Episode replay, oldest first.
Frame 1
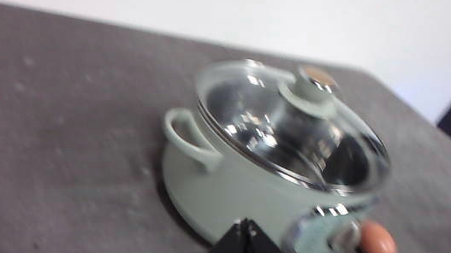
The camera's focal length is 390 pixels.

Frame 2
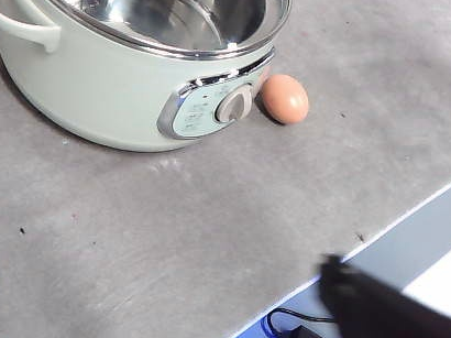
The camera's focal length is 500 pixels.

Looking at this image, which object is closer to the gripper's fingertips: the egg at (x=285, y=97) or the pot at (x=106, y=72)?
the pot
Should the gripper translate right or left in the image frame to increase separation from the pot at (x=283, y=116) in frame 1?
left
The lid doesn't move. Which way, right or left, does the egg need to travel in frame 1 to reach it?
left
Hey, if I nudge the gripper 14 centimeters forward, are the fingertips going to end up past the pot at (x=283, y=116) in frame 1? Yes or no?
no
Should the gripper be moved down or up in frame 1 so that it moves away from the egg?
up
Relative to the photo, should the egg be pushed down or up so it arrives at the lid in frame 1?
up
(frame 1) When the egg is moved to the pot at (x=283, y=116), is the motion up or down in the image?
up
